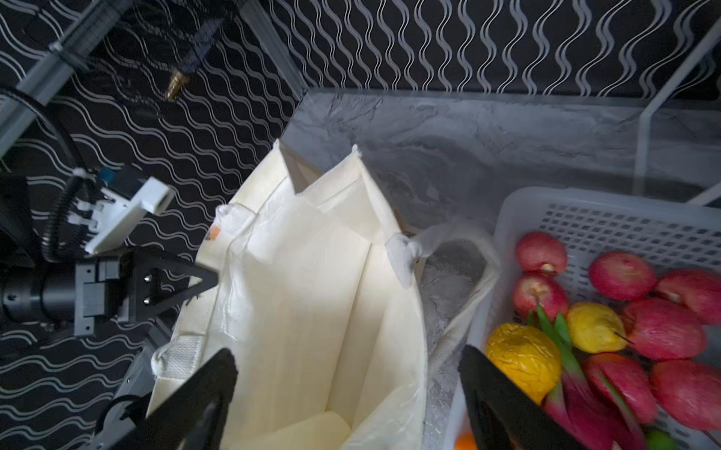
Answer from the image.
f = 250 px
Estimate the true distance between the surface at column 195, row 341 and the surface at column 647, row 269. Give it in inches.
They're about 19.8 in apart.

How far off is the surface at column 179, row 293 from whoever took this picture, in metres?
0.264 m or so.

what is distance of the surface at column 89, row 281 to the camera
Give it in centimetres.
Estimated at 22.2 cm.

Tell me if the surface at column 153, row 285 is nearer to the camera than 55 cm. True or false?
true

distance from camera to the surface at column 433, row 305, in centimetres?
Close to 40.9 cm.

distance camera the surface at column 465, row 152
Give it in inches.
It's roughly 19.4 in from the lens.

